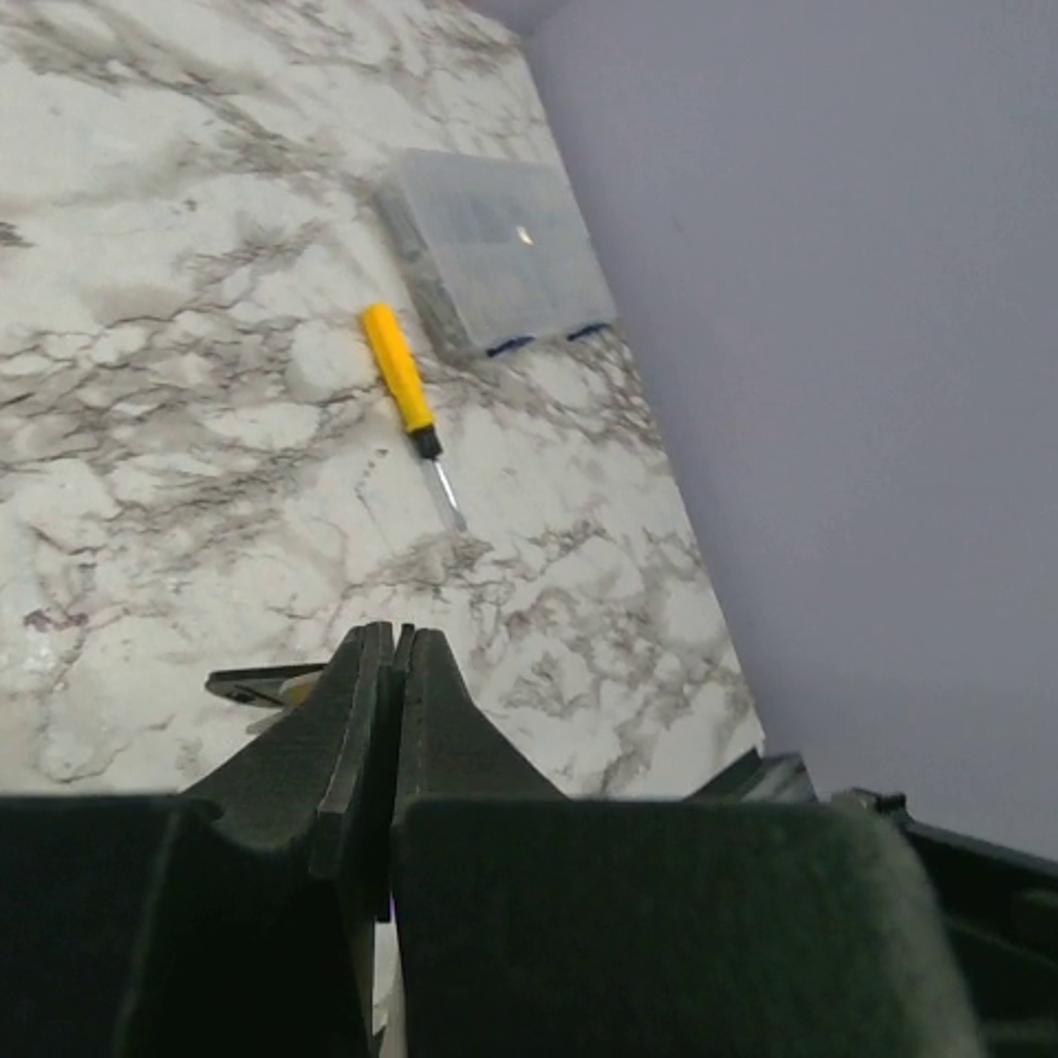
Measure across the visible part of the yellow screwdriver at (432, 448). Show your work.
Real size ≈ 14.6 cm
Edges: (372, 306), (466, 527)
Size in the image = √((466 - 372)² + (527 - 306)²) = 240 px
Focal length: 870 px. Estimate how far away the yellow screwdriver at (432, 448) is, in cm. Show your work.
Distance from the camera = focal length · real size / size in the image = 870 · 14.6 / 240 = 52.9 cm
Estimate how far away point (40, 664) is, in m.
0.33
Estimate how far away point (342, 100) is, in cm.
59.0
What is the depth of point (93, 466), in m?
0.37
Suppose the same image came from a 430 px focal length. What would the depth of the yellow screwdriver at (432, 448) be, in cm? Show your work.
Distance from the camera = focal length · real size / size in the image = 430 · 14.6 / 240 = 26.2 cm
